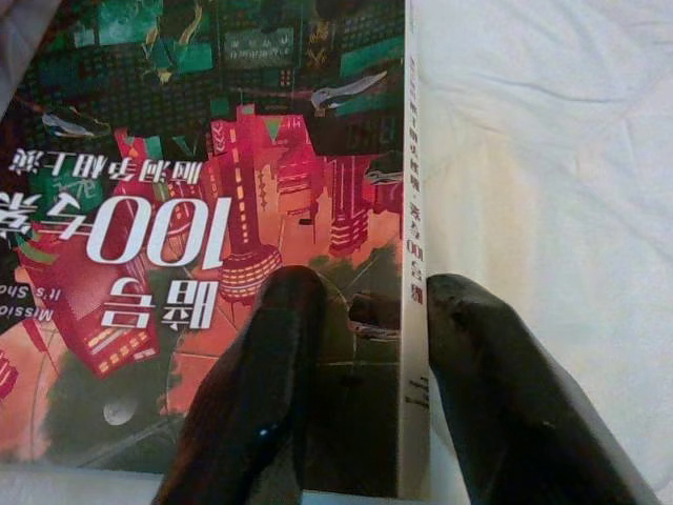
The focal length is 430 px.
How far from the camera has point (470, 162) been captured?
0.167 metres

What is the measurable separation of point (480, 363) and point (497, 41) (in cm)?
19.1

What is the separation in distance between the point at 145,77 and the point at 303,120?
0.198 ft

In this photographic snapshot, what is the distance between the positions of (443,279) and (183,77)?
110 mm

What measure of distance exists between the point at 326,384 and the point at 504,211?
103mm

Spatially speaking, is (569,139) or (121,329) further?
(569,139)

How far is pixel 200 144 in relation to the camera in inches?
5.32

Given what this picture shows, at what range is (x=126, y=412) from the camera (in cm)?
10.2

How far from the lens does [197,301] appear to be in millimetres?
114

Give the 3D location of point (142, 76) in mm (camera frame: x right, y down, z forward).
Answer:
(-67, -60, 147)

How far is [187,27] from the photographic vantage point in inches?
5.97

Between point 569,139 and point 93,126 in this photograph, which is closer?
point 93,126

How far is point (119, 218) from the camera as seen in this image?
4.98 inches

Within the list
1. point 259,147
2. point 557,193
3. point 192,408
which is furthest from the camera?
point 557,193

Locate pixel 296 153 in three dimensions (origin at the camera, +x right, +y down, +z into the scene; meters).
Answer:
(-0.012, -0.029, 0.130)

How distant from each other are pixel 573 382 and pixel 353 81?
106 millimetres

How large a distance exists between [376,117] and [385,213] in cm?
3.3

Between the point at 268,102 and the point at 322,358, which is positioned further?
the point at 268,102

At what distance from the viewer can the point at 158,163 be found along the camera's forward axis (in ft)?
0.438

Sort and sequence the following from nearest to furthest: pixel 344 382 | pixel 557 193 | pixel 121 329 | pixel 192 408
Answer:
pixel 192 408
pixel 344 382
pixel 121 329
pixel 557 193

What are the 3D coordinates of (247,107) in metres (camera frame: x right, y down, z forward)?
(-0.028, -0.046, 0.138)

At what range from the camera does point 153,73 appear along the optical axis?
0.484ft

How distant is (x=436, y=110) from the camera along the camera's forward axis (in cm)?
17.8
